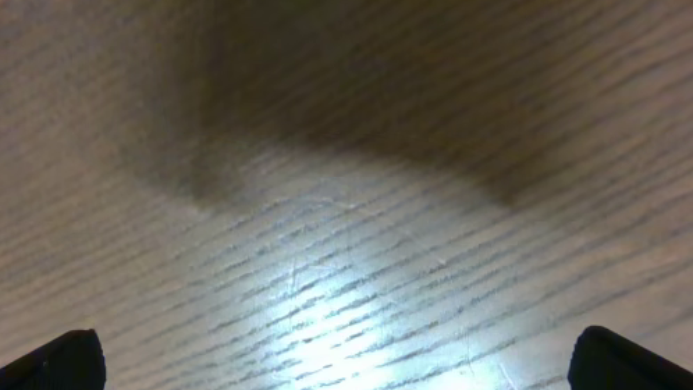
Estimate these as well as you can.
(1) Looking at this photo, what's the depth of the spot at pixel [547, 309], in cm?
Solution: 13.3 cm
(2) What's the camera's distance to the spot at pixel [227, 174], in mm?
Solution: 133 mm
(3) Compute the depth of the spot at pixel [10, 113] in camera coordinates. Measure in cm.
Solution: 13.5 cm
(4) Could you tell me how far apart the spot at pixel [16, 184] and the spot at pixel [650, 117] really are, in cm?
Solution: 18.6 cm
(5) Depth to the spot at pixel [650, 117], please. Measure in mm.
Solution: 119 mm
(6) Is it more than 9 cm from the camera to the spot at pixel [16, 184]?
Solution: yes
